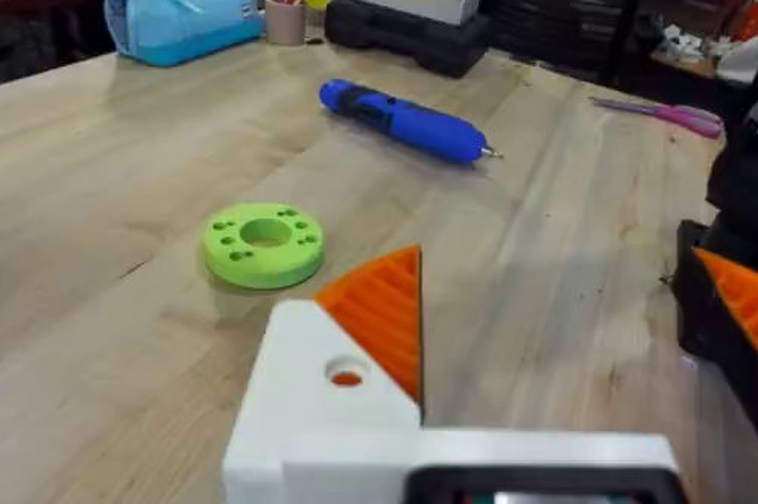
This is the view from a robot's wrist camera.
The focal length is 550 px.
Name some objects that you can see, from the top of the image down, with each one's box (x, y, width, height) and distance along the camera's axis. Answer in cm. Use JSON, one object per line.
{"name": "blue electric screwdriver", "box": [319, 79, 182, 85], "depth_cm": 59.1}
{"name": "pink scissors", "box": [591, 97, 132, 41], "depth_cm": 82.7}
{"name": "green plastic ring", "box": [202, 203, 122, 87], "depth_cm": 43.7}

